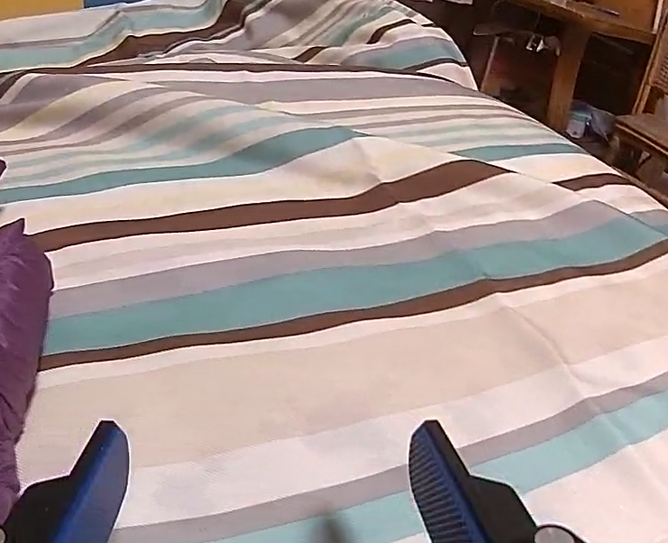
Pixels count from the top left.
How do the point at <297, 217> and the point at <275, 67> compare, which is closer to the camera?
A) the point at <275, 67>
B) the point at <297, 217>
B)
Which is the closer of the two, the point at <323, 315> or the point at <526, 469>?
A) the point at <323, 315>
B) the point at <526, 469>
B)
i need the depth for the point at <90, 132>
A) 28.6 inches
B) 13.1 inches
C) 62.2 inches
B)
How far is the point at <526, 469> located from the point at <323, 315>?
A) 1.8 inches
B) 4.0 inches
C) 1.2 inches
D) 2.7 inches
B)
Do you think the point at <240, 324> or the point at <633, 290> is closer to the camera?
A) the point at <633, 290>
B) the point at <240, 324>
B)
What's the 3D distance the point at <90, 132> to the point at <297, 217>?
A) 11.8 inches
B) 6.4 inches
B)
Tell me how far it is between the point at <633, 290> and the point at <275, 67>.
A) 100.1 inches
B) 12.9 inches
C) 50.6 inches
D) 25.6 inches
B)
